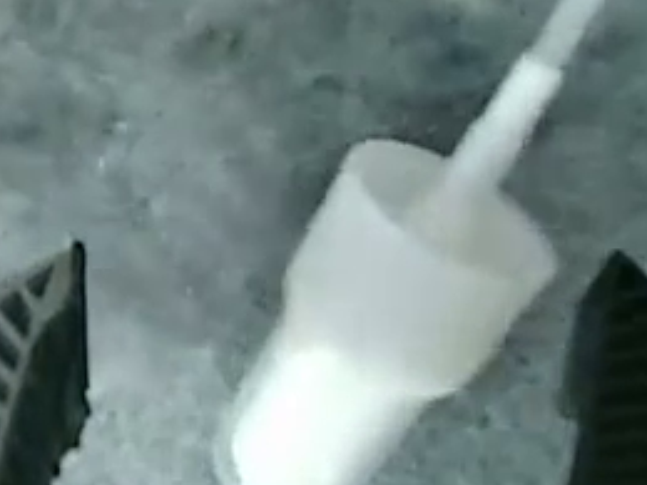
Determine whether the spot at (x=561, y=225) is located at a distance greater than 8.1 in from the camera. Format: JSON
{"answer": false}
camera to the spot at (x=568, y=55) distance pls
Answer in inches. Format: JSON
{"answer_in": 4.8}
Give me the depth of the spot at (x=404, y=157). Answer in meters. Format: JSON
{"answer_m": 0.121}
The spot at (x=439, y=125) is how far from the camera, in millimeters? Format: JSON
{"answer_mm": 126}
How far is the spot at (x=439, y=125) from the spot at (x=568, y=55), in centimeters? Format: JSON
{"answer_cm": 1.5}
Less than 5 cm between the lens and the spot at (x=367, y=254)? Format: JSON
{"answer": false}
